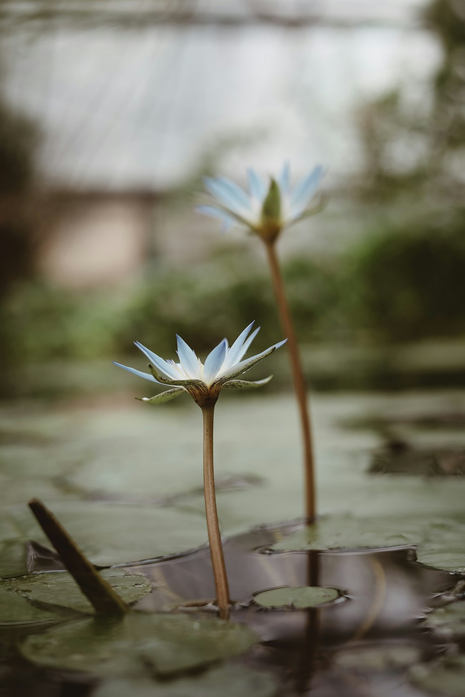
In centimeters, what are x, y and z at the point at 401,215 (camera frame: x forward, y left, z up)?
(358, -107, 84)

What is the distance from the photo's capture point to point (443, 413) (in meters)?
1.10

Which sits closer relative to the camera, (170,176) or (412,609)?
(412,609)

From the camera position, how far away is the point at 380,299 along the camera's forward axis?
3.32 m

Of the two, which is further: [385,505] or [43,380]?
[43,380]

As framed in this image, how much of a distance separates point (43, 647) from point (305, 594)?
0.15 meters

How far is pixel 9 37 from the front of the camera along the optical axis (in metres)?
3.77

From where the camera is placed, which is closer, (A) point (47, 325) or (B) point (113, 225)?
(A) point (47, 325)

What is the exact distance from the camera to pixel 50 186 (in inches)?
199

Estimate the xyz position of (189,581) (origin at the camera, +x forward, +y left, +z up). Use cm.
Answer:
(39, 3, -16)

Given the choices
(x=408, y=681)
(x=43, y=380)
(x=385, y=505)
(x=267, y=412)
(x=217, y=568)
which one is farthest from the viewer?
(x=43, y=380)

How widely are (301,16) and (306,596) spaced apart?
14.7 ft

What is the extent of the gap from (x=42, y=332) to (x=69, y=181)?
214 cm

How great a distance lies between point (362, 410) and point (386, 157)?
3638 millimetres

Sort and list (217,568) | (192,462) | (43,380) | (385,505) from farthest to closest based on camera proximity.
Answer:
(43,380) > (192,462) > (385,505) > (217,568)

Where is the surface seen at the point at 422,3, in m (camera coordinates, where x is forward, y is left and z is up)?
(4.17, -1.40, 2.54)

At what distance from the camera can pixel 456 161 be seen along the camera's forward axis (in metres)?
4.12

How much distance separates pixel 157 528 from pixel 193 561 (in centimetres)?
9

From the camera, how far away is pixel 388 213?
3.92 m

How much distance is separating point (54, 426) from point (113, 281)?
5373mm

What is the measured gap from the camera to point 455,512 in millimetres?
509

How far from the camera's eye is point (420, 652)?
27 cm

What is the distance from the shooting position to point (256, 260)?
14.3 feet
